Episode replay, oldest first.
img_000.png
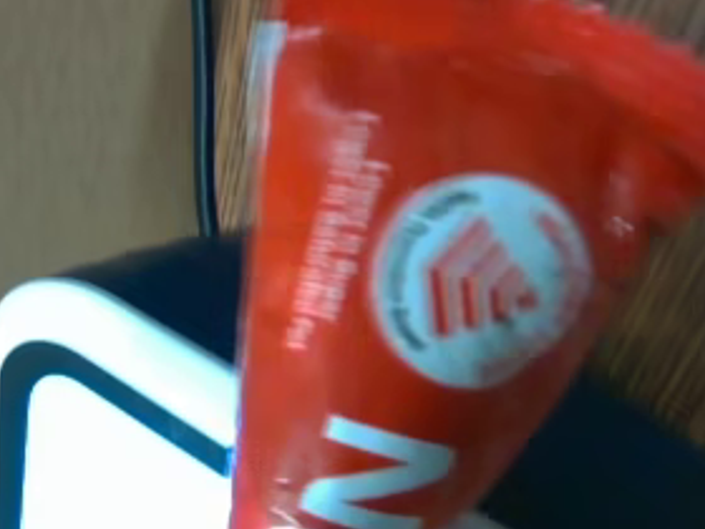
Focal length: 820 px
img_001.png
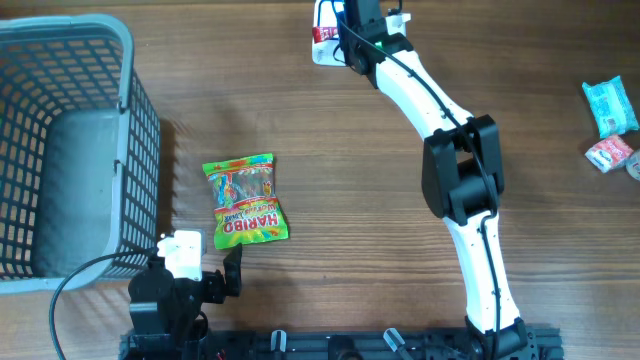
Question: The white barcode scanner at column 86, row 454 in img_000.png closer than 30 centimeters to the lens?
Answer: Yes.

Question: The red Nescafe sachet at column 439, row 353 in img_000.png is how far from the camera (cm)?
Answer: Approx. 6.3 centimeters.

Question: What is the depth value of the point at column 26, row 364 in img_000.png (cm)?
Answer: Approx. 12.5 centimeters.

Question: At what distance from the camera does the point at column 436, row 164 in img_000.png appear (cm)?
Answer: Approx. 6.2 centimeters.

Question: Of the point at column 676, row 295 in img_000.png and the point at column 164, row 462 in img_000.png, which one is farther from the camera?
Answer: The point at column 676, row 295 in img_000.png.

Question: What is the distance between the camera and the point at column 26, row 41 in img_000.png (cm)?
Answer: Approx. 17.2 centimeters.

